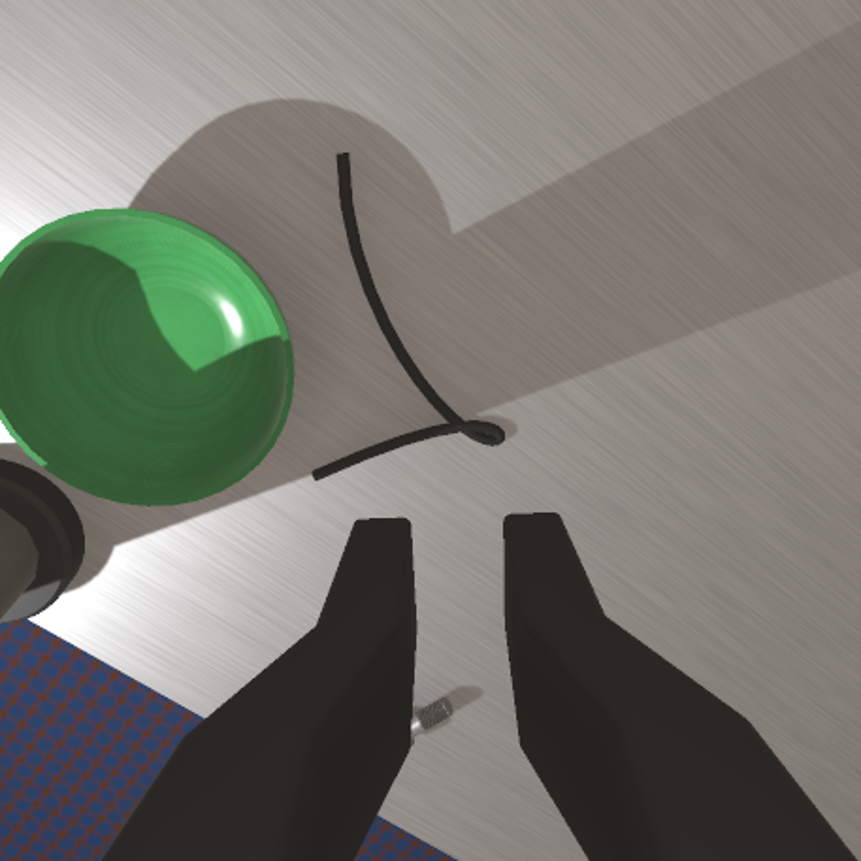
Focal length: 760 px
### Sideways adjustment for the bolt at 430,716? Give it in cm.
Taken left-right from the claw, the bolt at 430,716 is located 1 cm left.

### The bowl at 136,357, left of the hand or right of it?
The bowl at 136,357 is positioned to the gripper's left.

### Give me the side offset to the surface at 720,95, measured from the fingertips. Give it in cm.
Centering the tool tip on the surface at 720,95 calls for a sideways translation of 13 cm right.

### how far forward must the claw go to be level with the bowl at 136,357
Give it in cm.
Along where the gripper points, the separation between its tips and the bowl at 136,357 is 25 cm.

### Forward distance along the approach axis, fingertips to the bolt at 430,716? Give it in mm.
To be level with the bolt at 430,716, the gripper must still advance 247 mm.

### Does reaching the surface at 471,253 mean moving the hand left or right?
For alignment with the surface at 471,253, the direction of travel is right.

